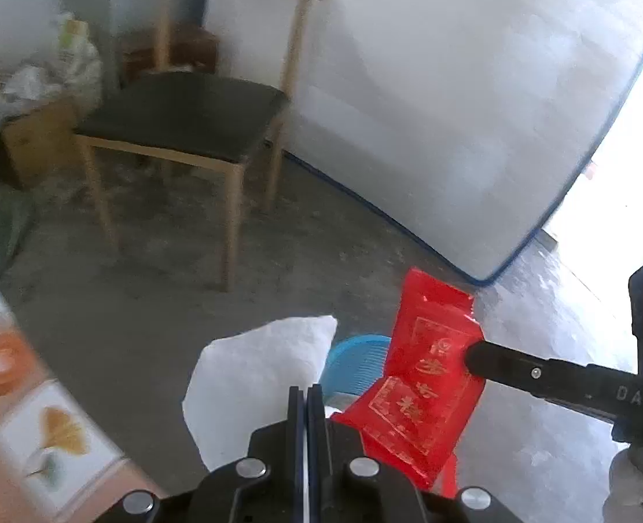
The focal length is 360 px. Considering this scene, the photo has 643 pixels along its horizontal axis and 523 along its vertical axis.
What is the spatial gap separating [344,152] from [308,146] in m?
0.14

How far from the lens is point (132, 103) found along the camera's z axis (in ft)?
2.10

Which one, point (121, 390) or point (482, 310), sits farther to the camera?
point (482, 310)

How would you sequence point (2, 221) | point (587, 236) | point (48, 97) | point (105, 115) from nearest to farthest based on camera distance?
point (105, 115), point (2, 221), point (48, 97), point (587, 236)

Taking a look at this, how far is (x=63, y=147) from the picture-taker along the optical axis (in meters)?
1.01

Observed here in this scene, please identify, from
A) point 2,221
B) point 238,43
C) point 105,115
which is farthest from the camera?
point 238,43

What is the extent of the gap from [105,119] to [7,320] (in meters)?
0.51

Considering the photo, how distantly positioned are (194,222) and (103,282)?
321mm

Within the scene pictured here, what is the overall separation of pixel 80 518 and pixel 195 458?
48.3 cm

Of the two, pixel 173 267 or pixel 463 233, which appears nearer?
pixel 173 267

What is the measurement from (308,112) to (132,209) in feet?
2.16

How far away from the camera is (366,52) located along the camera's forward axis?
936mm

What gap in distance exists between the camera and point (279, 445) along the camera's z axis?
3.27 inches

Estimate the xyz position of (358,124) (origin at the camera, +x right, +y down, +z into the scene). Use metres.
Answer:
(0.121, -0.438, 1.076)

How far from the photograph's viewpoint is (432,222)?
110.9cm

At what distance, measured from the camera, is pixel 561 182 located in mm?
806

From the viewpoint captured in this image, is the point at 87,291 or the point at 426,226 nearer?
the point at 87,291

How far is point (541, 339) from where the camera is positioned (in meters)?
1.05

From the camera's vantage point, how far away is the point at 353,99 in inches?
40.94

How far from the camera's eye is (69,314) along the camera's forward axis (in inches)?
27.86

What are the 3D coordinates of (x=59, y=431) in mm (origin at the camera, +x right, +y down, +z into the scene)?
(-205, 125, 198)

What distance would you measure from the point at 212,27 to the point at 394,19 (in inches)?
29.71

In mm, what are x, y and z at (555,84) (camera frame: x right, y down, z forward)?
(603, -481, 690)
